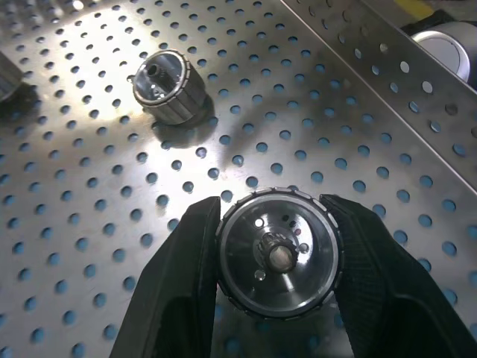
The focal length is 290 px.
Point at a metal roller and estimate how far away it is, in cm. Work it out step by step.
Pixel: (253, 246)
Edge pixels: (277, 188), (281, 318)
Span in the image = sqrt((281 - 277)**2 + (318 - 188)**2) = 130 px
Real span ~ 3.8 cm
Distance from the camera = focal length * real span / span in the image = 290 * 3.8 / 130 = 8.5 cm
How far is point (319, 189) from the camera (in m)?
0.141
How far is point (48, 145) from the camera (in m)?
0.167
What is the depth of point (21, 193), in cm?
15.6
